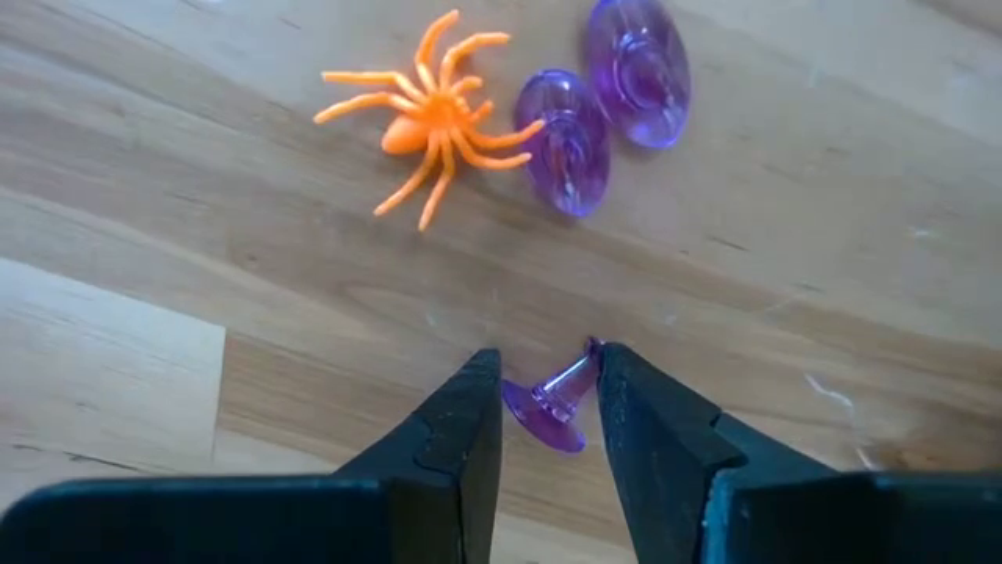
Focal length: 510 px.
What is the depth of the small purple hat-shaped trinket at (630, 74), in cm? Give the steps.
Physical span ≈ 1.5 cm
Edge pixels: (590, 80), (687, 66)
Apparent span = √((687 - 590)² + (80 - 66)²) = 98 px
Depth = focal length · physical span / apparent span = 510 · 1.5 / 98 = 7.8 cm
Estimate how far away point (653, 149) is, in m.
0.085
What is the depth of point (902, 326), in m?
0.100
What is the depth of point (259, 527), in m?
0.035
